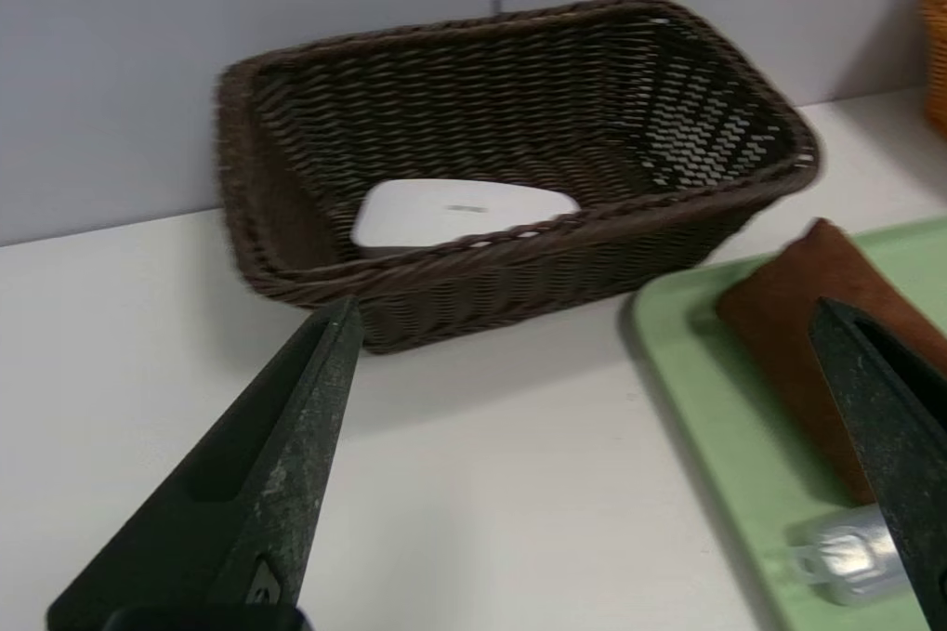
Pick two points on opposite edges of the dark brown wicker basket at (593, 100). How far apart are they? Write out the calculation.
Real span ≈ 29.1 cm
Edge pixels: (228, 225), (784, 99)
Apparent span = √((784 − 228)² + (225 − 99)²) = 570 px
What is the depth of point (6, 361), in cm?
34.1
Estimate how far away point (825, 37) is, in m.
0.47
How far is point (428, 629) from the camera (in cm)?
25.5
